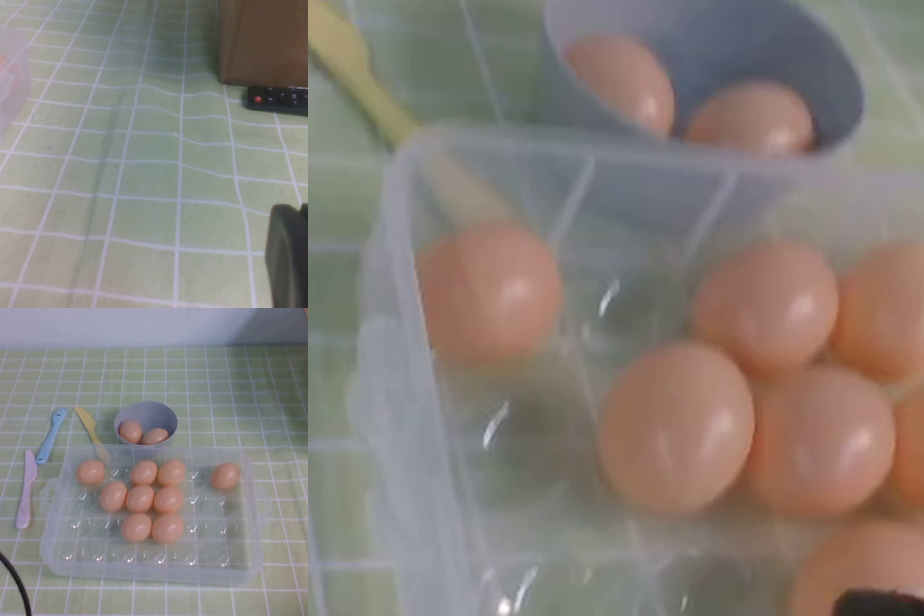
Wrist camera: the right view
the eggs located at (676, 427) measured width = 41 mm
